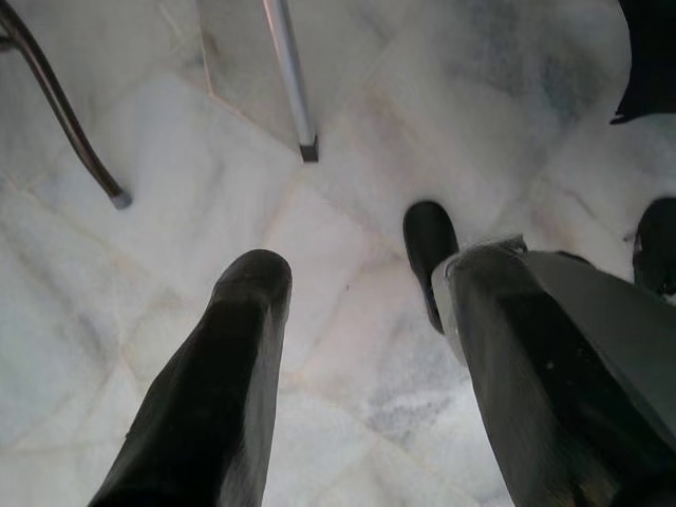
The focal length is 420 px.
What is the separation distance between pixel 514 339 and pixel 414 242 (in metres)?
0.53

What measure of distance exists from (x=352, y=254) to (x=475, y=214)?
0.602 ft

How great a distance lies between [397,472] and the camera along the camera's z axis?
0.65 meters

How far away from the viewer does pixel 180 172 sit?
2.059 feet

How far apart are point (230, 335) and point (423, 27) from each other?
0.61 metres

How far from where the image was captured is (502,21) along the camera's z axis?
0.56 m

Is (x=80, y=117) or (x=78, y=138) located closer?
(x=78, y=138)

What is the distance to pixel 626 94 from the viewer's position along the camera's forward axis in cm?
55.7

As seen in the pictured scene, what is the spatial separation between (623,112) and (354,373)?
52.1 centimetres

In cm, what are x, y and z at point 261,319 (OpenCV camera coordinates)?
(-1.3, 1.1, 7.1)

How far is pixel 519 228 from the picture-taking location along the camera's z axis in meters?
0.59

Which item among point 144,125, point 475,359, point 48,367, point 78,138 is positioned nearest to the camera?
point 475,359

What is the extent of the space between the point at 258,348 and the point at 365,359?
59.0 cm

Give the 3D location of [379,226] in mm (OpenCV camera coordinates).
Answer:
(55, -40, 610)

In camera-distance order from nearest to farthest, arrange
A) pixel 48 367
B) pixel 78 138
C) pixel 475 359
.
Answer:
pixel 475 359 < pixel 78 138 < pixel 48 367

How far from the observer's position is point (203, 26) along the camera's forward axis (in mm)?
594

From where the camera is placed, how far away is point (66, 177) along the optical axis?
2.118ft

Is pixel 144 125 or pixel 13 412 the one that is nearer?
pixel 144 125

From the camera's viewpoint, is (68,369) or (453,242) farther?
(68,369)

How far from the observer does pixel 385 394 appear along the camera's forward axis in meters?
0.64

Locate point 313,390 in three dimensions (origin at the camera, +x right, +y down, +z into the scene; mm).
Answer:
(-44, 210, 651)

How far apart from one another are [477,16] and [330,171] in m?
0.29

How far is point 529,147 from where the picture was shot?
578 mm
